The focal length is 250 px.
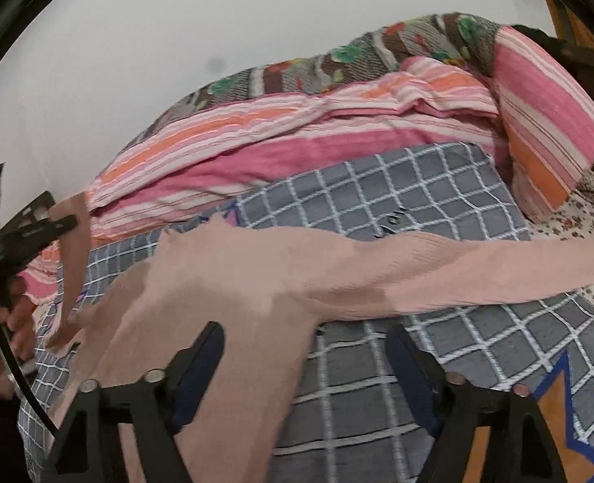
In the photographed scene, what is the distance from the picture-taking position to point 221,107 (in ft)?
1.422

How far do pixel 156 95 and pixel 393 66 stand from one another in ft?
1.927

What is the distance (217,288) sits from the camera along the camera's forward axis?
28.5 cm

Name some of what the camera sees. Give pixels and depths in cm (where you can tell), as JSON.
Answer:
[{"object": "flowered sheet", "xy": [578, 218]}, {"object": "grey checked blanket", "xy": [382, 202], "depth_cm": 31.6}, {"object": "sleeve", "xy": [75, 267]}, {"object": "pink knit sweater", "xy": [234, 276], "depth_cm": 29.4}]

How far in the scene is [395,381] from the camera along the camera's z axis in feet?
0.464

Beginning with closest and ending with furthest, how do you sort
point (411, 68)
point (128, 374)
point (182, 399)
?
1. point (182, 399)
2. point (128, 374)
3. point (411, 68)

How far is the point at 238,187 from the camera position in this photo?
384mm

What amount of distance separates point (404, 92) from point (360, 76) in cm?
13.6

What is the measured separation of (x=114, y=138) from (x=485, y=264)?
93.5 cm

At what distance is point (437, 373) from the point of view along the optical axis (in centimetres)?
6.8

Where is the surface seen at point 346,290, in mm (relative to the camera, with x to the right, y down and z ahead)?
(45, 43, 222)

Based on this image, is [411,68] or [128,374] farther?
[411,68]

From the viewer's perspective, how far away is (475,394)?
0.181 feet

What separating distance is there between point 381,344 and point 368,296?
0.162 feet

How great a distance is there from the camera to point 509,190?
0.282m

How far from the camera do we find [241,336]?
0.213 metres

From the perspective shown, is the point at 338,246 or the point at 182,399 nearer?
the point at 182,399

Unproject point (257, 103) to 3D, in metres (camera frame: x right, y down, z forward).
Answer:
(-0.074, -0.255, 0.416)
